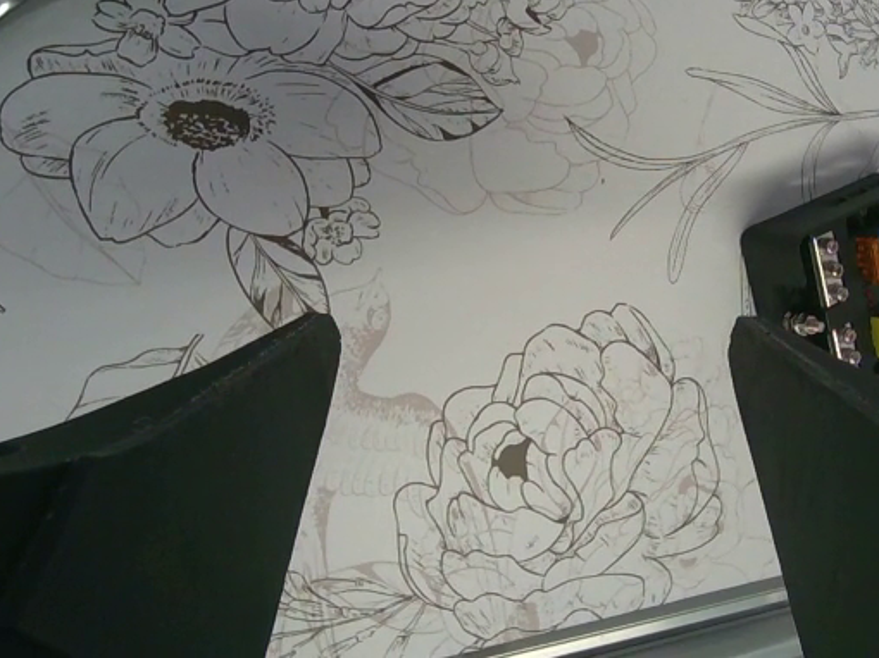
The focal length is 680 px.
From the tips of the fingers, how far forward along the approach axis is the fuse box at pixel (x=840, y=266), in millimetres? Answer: 84 mm.
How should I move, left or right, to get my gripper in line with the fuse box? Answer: Right.
